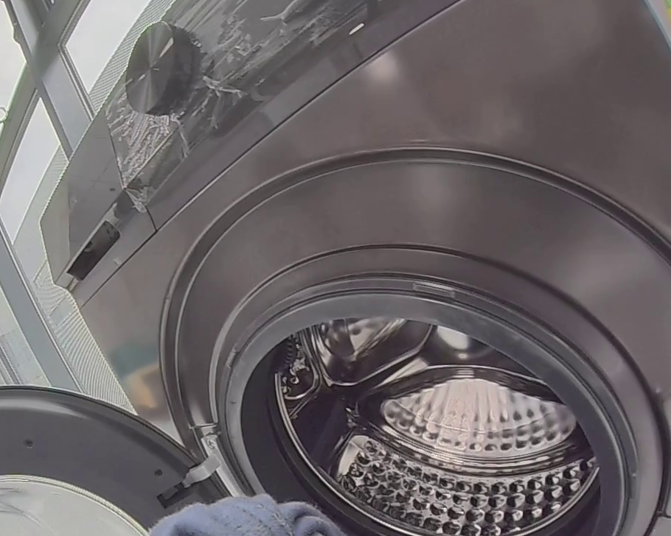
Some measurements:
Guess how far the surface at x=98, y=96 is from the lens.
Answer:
1330 mm.
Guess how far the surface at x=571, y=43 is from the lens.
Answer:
135 mm.
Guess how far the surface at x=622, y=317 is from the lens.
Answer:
161 mm.
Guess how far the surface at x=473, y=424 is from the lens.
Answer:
519 mm.
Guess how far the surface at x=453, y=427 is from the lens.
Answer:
531 mm.
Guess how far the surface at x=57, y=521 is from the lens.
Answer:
235 mm.
